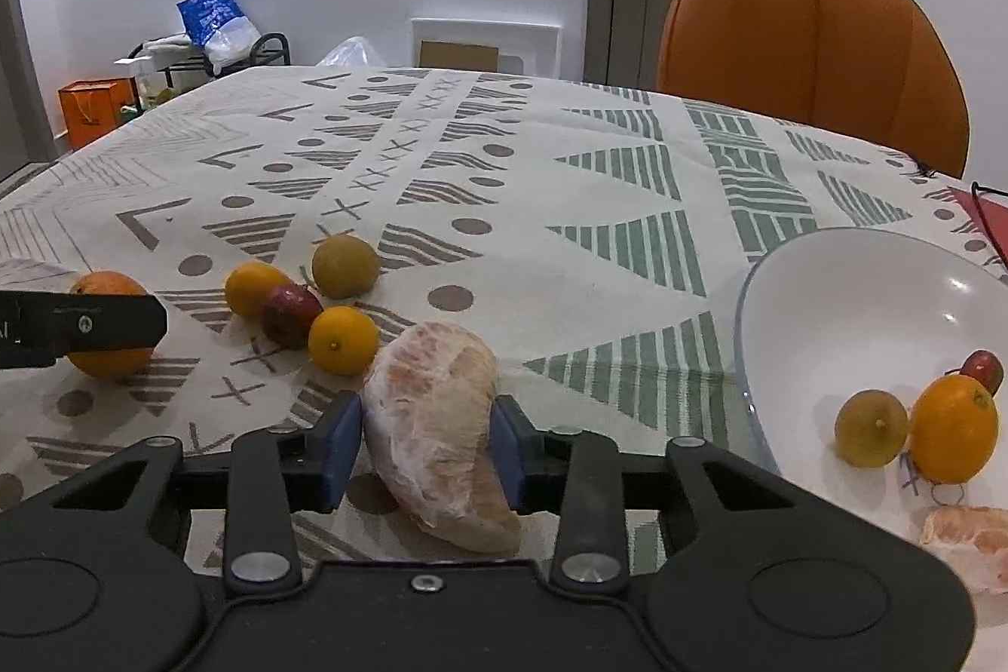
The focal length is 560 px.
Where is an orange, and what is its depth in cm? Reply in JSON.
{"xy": [345, 342], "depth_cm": 19.0}
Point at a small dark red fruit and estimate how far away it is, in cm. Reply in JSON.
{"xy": [291, 308], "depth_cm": 20.3}
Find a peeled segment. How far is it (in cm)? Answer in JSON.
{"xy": [430, 386], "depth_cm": 13.1}
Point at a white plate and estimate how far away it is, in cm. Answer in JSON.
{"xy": [844, 311], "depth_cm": 18.6}
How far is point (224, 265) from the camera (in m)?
0.26
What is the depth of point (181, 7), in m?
1.61
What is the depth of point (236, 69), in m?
1.74
